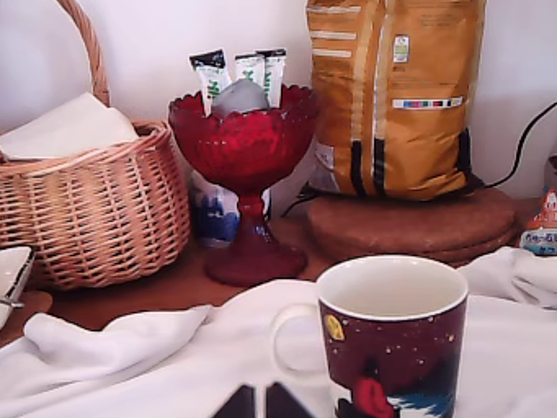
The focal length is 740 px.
**Work out how far the spot at (355, 191) is from the camera's viewpoint.**
It's about 27.8 in away.

**If I'm looking through this camera, how far away is the spot at (378, 170)?**
Around 26.6 in.

**For this image, determine the depth of the spot at (309, 384).**
The spot at (309, 384) sits about 17.4 in away.

**Check whether the spot at (548, 350) lies at a greater depth than the spot at (20, 57). Answer yes or no.**
no

**Tell me how far into the scene the spot at (240, 229) sits, measured from the camera.**
That's 25.5 in.

**Could you estimate how far the spot at (216, 224) is from the camera?**
It's 27.7 in away.

**What's the distance between the spot at (355, 191) and the spot at (240, 229)?**
About 4.9 in.

